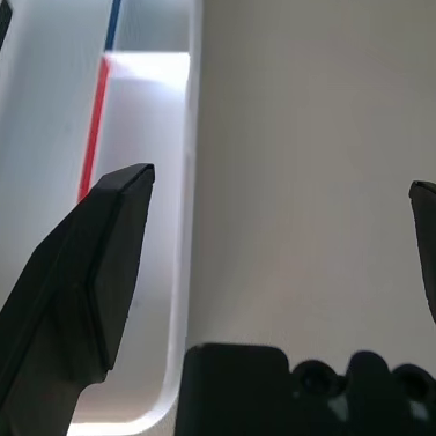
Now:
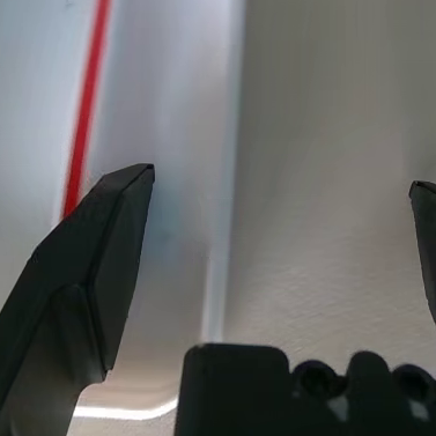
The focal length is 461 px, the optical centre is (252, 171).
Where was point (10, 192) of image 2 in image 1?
hidden
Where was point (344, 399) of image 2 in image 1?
on the gripper
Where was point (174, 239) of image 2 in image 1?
[142, 296]
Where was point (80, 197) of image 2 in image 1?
hidden
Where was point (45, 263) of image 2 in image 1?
on the gripper
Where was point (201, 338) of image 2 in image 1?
[162, 370]
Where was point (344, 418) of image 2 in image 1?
on the gripper
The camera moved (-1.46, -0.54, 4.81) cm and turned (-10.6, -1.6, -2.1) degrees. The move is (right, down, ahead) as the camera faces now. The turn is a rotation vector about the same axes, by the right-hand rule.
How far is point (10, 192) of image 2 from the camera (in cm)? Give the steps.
Same point in image 1: hidden, so can't triangulate
Depth by eye ≈ 12.1 cm
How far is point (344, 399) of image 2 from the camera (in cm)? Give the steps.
Same point in image 1: it moves with the camera, so can't triangulate
Depth by eye ≈ 5.7 cm
